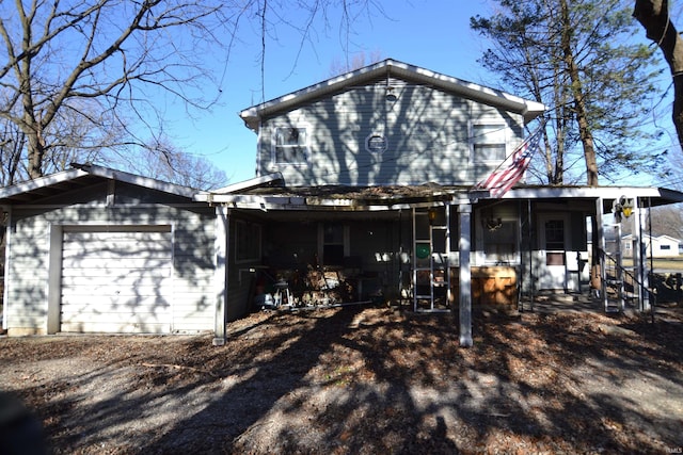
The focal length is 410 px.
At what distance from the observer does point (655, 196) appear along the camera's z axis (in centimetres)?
923

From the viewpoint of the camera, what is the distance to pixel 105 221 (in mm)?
9055

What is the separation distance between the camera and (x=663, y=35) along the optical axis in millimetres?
5996

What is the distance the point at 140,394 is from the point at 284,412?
6.85ft

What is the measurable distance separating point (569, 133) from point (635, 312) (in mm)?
9769

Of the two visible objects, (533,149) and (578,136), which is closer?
(533,149)

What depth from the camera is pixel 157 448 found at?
3.92 meters

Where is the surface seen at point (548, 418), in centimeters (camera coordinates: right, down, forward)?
(222, 205, 438)

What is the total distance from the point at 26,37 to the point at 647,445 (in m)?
17.7

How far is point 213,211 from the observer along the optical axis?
886 centimetres

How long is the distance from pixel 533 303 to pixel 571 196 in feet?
8.62

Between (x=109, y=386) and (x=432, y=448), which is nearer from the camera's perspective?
(x=432, y=448)

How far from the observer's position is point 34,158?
43.0 ft

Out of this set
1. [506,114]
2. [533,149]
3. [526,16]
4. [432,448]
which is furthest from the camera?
[526,16]

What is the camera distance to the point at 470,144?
1176 centimetres

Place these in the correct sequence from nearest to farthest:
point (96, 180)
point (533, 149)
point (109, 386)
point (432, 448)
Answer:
point (432, 448)
point (109, 386)
point (533, 149)
point (96, 180)

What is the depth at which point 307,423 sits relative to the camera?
4.39 metres

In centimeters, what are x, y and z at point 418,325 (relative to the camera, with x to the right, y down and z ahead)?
(162, 206, 855)

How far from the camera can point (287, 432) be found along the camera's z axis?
421 centimetres

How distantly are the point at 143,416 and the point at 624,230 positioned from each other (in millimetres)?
65203

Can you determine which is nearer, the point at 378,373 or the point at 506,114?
the point at 378,373

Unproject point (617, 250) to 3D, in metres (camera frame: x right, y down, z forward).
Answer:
(6.33, 0.54, 9.34)

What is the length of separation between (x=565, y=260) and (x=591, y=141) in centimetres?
621
